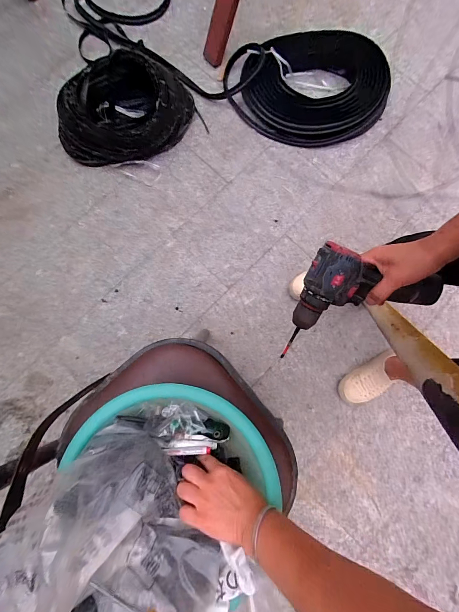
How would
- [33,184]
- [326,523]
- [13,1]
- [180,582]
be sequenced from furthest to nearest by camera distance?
[13,1], [33,184], [326,523], [180,582]

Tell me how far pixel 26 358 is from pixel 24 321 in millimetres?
134

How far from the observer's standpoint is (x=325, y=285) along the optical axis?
0.409 m

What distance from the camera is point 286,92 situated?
1120 mm

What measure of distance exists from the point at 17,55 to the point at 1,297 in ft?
3.662

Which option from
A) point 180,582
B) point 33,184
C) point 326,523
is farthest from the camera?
point 33,184

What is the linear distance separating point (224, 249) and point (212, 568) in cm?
87.2

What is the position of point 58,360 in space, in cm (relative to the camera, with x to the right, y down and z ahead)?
(-59.0, 18.7, 98.4)

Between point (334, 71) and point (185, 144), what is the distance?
2.379 ft

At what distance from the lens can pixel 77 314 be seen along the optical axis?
101.1 cm

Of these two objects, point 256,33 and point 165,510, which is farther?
point 256,33

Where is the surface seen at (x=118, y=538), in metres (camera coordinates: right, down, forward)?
(-0.139, 0.293, 0.358)

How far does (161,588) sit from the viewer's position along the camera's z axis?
1.133ft

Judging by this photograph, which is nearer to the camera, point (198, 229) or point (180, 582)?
point (180, 582)

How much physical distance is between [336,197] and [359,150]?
235mm

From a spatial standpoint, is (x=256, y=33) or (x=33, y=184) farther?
(x=256, y=33)

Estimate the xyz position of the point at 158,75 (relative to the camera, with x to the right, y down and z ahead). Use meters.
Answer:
(-0.249, -0.815, 1.005)

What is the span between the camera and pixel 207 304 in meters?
1.006

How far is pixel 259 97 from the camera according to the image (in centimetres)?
112.3

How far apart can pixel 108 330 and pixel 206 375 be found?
23.37 inches

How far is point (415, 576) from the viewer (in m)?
0.846

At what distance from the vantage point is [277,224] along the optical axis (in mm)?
1067

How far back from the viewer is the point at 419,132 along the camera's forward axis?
1.174m
